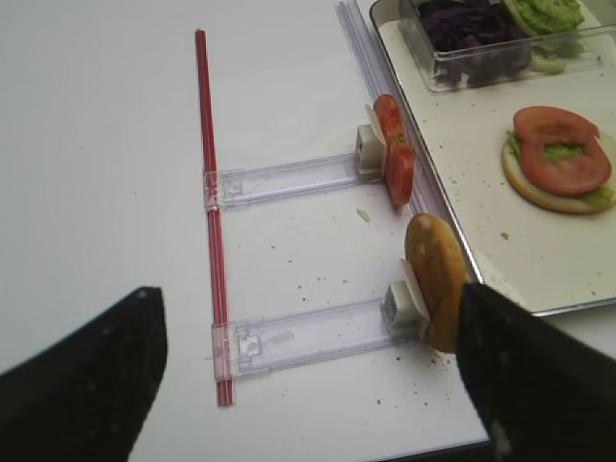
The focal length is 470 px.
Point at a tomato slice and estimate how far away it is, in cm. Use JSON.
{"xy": [400, 158], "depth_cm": 35.0}
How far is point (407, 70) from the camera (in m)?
0.48
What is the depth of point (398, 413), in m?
0.30
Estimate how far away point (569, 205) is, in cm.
36.5
